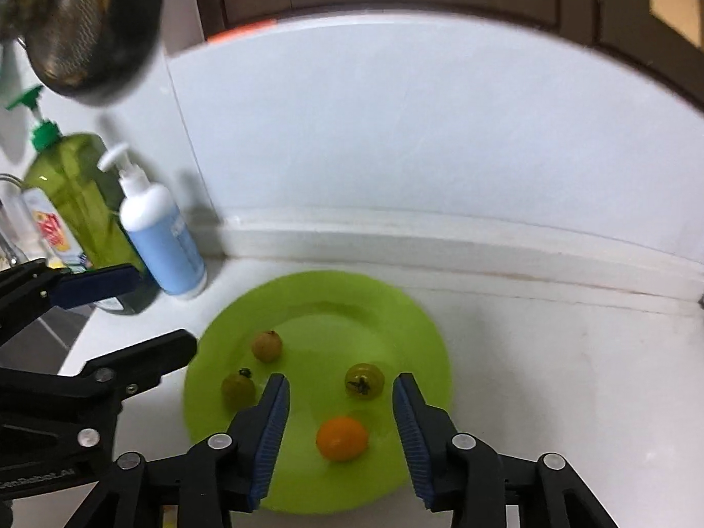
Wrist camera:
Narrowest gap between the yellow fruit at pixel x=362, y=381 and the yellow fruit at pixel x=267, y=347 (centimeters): 6
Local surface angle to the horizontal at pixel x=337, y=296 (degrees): 20
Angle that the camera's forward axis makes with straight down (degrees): 47
